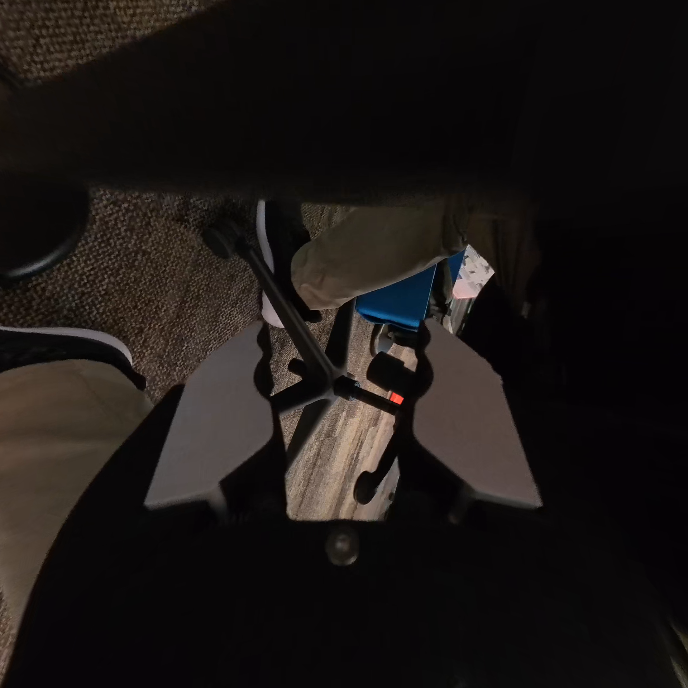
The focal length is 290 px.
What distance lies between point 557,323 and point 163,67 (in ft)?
1.033

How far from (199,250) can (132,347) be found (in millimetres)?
204

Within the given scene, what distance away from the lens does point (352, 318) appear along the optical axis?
764mm

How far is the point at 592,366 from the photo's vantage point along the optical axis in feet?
0.755

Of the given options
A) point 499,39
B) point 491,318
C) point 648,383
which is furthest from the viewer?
point 491,318

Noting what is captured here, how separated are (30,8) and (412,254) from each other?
1.707 feet

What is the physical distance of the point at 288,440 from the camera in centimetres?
95.1

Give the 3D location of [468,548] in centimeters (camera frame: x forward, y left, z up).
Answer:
(4.8, -2.1, -3.4)

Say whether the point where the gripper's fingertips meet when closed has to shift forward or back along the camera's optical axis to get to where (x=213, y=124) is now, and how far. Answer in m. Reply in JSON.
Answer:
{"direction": "back", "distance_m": 0.098}

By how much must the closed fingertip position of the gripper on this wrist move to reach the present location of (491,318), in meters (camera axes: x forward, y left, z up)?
(0.224, -0.188, 0.022)

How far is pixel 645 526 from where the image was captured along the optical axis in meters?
0.185

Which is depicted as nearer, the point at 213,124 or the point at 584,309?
the point at 213,124

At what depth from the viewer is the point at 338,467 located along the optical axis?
4.555 ft

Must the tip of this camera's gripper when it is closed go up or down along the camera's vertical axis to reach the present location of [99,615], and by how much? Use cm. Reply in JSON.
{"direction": "down", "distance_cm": 5.1}

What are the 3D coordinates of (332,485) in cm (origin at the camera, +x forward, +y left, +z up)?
(138.7, 5.6, -67.8)

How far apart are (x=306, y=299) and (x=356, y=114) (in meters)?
0.596

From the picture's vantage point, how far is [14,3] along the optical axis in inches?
11.61

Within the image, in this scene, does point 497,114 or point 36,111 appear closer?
point 497,114

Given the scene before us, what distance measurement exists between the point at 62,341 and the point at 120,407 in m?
0.129

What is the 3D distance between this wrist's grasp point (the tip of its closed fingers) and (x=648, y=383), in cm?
21.4

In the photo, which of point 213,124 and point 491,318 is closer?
point 213,124

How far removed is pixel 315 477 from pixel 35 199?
116.4 cm

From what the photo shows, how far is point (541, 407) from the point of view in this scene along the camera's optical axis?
0.257 metres

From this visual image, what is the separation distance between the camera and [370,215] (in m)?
0.499

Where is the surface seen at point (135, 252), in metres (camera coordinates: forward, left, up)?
(0.446, 0.321, 0.141)

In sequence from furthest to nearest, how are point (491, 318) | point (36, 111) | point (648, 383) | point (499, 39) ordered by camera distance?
point (491, 318) → point (648, 383) → point (36, 111) → point (499, 39)

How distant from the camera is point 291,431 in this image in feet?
3.129
